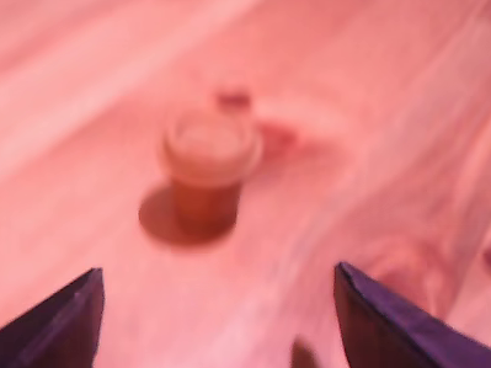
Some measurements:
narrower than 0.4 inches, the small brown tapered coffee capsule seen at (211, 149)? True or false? false
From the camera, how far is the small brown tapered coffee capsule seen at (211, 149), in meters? 0.160
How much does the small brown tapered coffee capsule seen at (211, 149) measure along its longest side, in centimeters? 3.9
